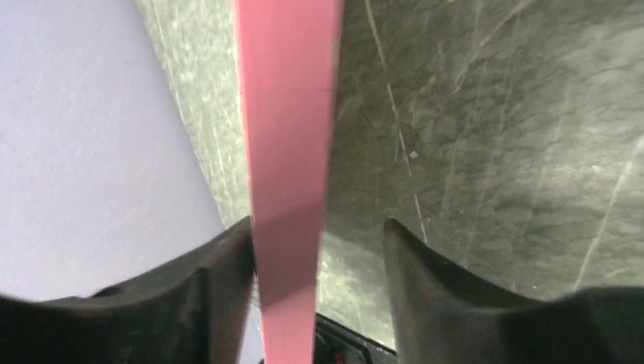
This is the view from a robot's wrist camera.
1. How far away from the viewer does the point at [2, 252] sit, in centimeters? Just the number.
57.0
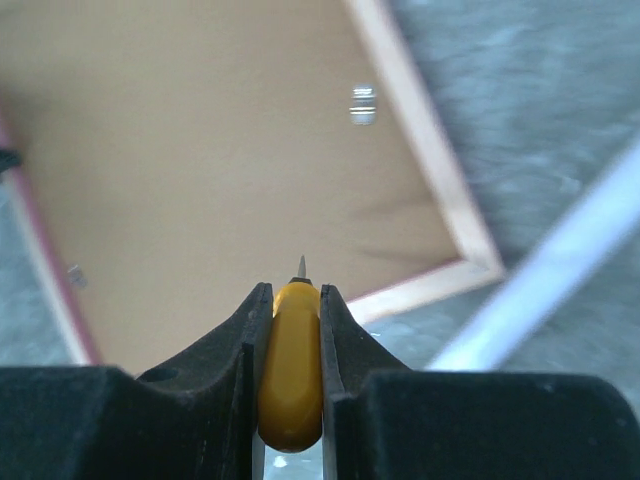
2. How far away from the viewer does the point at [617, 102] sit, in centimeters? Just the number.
20.8
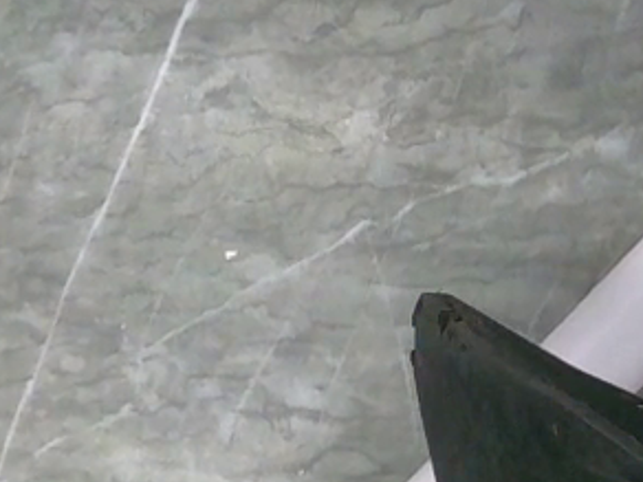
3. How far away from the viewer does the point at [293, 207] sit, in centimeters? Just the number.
30.6
